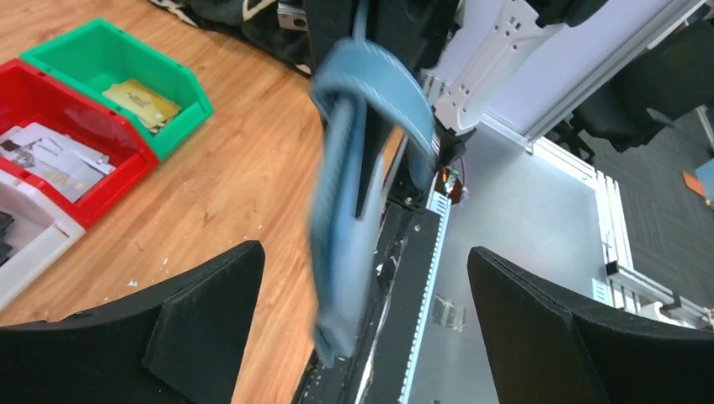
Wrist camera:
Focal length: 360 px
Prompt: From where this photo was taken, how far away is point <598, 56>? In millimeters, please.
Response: 722

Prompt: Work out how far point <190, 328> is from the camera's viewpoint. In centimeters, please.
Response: 9.3

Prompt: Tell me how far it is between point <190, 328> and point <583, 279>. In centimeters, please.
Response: 79.3

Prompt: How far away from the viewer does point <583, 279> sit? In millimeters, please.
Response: 714

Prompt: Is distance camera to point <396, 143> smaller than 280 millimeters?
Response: no

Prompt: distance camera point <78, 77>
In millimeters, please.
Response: 496

